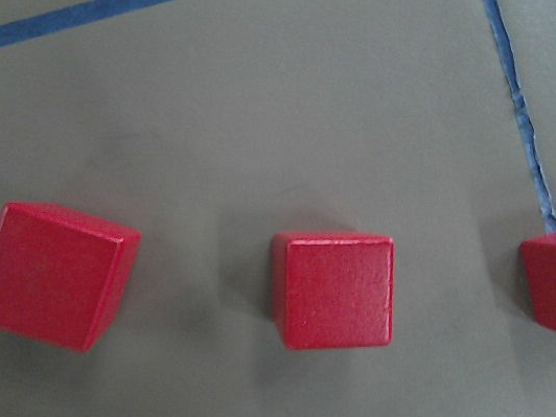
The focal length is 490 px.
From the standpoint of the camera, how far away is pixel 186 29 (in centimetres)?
25.5

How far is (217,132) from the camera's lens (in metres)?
0.257

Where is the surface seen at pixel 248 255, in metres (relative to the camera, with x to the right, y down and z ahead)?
(-0.016, 0.025, 0.258)

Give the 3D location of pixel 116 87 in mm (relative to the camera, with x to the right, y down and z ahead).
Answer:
(-82, -61, 250)

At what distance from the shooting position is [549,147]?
280 millimetres

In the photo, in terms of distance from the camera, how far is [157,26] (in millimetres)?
253

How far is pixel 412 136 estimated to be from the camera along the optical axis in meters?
0.270

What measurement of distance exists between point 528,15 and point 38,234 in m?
0.281

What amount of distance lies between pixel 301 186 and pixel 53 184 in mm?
126

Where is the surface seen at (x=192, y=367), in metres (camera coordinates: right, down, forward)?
(-0.045, 0.084, 0.254)

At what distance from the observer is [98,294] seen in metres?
0.199

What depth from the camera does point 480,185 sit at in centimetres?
27.5

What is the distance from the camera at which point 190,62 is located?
25.5 cm

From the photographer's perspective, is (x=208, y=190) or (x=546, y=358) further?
(x=546, y=358)

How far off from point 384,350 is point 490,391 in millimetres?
69

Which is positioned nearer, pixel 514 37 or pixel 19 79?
pixel 19 79

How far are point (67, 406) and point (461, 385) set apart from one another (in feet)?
0.702

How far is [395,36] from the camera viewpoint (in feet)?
0.883

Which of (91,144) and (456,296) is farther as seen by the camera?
(456,296)

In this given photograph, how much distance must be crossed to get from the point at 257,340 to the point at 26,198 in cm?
13.8

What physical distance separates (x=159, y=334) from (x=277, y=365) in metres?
0.065
